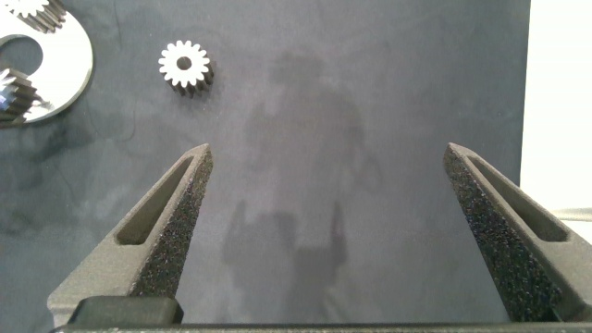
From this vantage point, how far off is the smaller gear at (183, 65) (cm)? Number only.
31.5
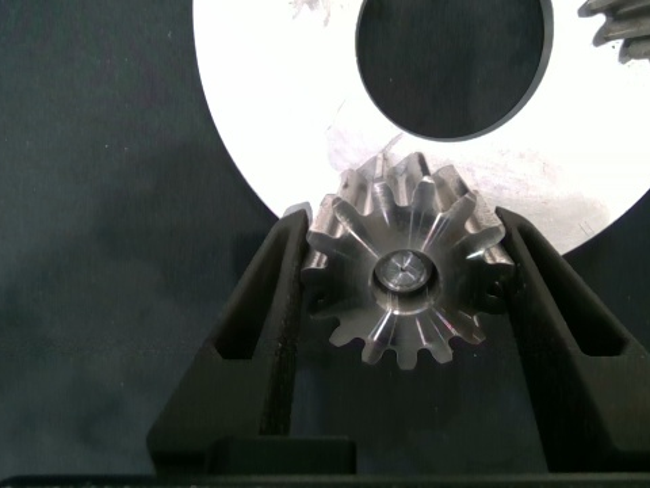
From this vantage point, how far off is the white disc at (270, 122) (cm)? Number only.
12.6
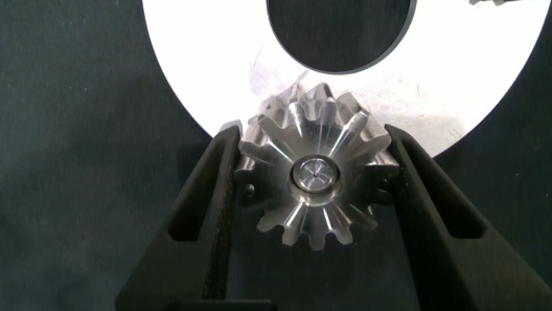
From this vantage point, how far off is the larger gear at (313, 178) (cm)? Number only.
10.1
